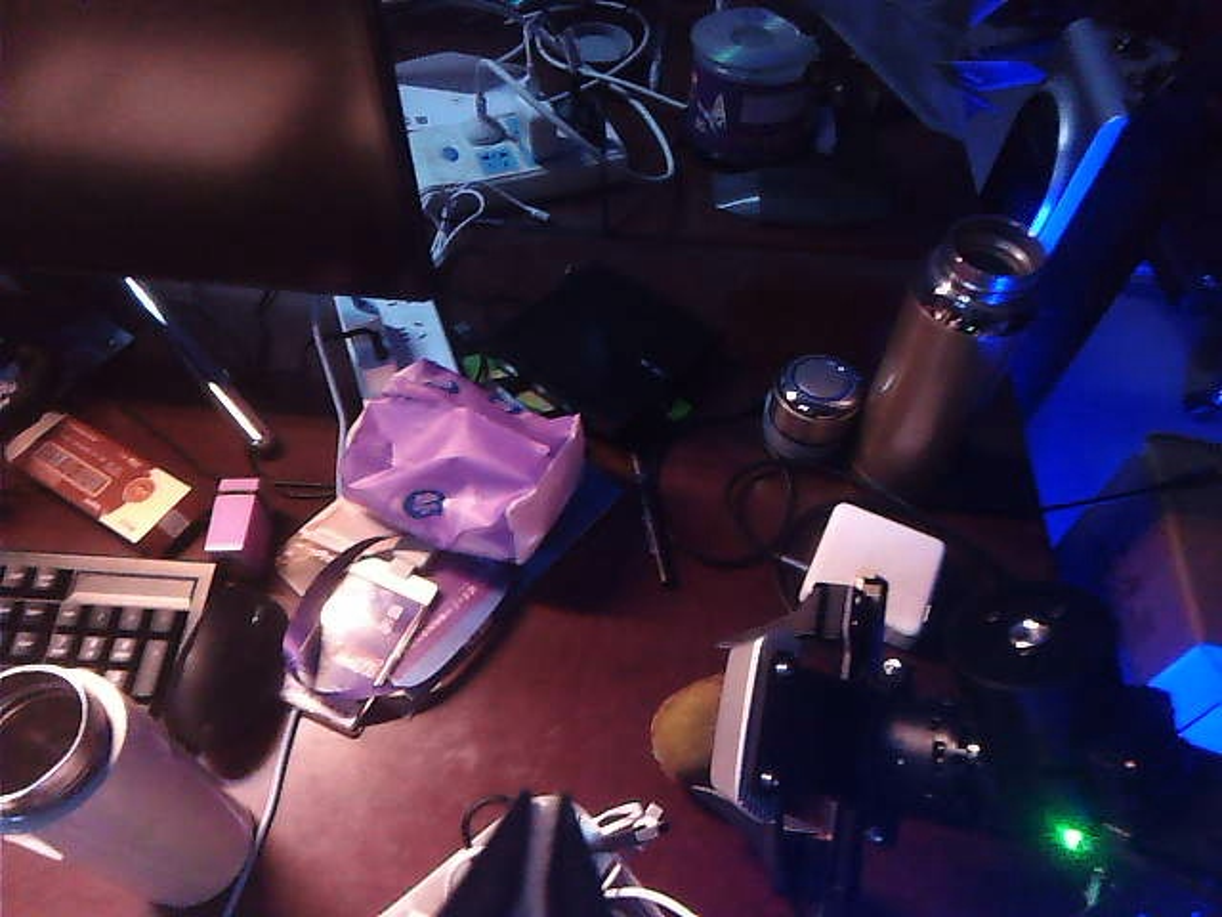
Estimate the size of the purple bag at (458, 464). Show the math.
Actual size ≈ 14.5 cm
Edge pixels: (355, 425), (564, 504)
Size in the image = sqrt((564 - 355)^2 + (504 - 425)^2) = 223 px
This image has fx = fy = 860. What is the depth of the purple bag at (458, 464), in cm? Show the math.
Distance from the camera = focal length * actual size / size in the image = 860 * 14.5 / 223 = 55.9 cm
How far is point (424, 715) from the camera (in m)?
0.545
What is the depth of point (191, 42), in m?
0.429
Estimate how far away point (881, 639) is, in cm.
43.9
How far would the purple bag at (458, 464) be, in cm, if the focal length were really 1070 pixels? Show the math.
Distance from the camera = focal length * actual size / size in the image = 1070 * 14.5 / 223 = 69.6 cm
